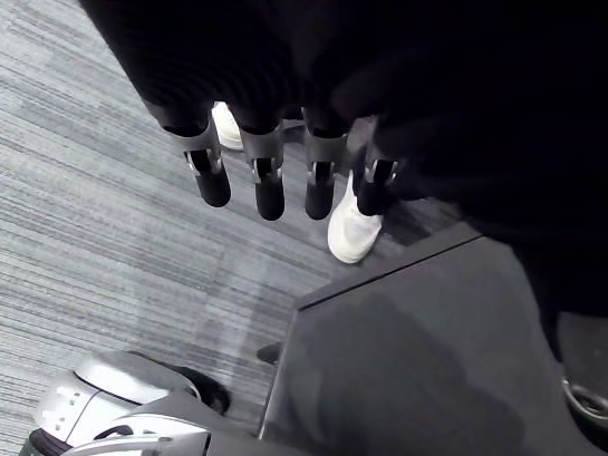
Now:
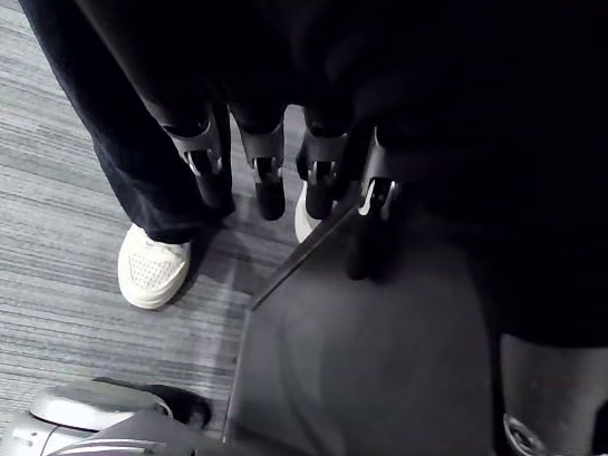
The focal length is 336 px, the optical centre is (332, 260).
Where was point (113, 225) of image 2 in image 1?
[159, 209]
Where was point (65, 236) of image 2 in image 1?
[114, 213]
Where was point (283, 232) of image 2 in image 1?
[318, 235]
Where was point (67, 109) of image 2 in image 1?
[129, 90]
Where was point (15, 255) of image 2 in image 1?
[64, 225]
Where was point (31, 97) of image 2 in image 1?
[97, 74]
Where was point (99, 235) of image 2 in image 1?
[146, 217]
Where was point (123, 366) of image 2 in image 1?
[153, 344]
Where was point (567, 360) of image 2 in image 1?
on the gripper
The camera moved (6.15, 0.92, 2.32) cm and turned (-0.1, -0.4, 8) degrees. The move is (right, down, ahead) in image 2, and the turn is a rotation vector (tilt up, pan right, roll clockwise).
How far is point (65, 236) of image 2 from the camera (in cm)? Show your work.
Match in image 1: (114, 213)
Lens distortion: small
Corrected for the turn = (114, 213) rotated by (0.1, 0.4, -8) degrees = (113, 243)
Shift in x = 113 - 65 = 48 px
Pixels from centre = 113 - 332 = -219 px
Depth = (focal length * move right - pixels from centre * move ahead) / shift = (336 * 6.15 - (-219) * 2.32) / 48 = (2066.4 - (-508.08)) / 48 = 2574.48 / 48 = 53.6 cm
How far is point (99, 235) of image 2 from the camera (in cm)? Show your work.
Match in image 1: (146, 217)
Lens distortion: small
Corrected for the turn = (146, 217) rotated by (0.1, 0.4, -8) degrees = (145, 243)
Shift in x = 145 - 99 = 46 px
Pixels from centre = 145 - 332 = -187 px
Depth = (focal length * move right - pixels from centre * move ahead) / shift = (336 * 6.15 - (-187) * 2.32) / 46 = (2066.4 - (-433.84)) / 46 = 2500.24 / 46 = 54.4 cm
